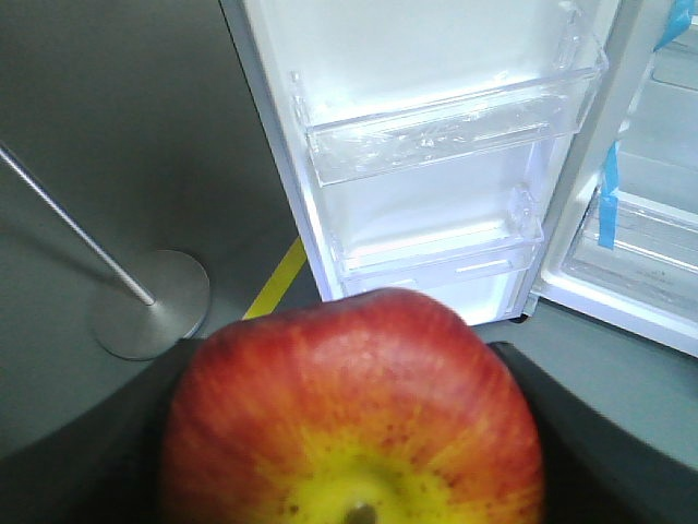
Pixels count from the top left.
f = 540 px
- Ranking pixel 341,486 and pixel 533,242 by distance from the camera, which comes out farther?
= pixel 533,242
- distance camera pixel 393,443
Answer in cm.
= 8.6
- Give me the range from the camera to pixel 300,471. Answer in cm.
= 8.4
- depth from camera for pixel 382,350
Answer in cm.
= 8.9
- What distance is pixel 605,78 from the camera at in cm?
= 59.4
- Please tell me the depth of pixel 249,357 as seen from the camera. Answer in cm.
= 9.1
